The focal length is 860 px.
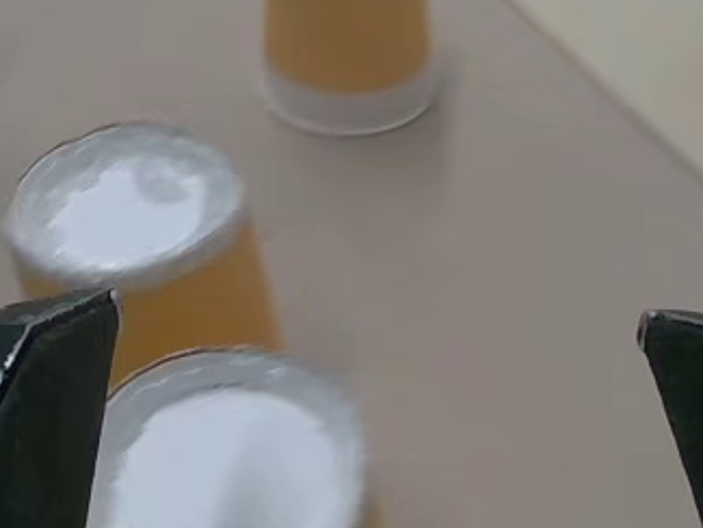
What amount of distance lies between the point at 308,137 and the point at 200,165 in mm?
159

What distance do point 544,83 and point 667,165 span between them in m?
0.073

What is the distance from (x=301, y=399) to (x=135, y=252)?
0.056 metres

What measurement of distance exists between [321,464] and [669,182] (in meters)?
0.250

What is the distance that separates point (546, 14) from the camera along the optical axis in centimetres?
42.4

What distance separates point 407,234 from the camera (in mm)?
327

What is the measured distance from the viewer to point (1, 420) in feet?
0.213

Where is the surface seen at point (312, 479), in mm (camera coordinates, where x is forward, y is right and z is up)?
(149, -7, -38)

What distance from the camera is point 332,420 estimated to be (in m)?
0.157

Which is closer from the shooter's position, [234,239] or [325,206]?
[234,239]

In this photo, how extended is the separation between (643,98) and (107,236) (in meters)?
0.275

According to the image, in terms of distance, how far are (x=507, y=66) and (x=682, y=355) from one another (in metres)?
0.332

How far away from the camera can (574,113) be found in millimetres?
384

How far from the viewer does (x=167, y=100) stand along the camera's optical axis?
38.0cm

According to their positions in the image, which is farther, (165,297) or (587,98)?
(587,98)

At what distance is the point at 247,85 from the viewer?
1.267ft

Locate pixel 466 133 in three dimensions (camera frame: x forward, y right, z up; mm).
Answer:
(371, 49, 57)

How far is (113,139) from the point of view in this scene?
211 mm

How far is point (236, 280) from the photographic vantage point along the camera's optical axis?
20.2 centimetres

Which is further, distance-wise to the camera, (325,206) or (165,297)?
(325,206)

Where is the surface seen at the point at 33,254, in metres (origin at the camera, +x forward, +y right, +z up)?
(0.189, -0.072, 0.002)
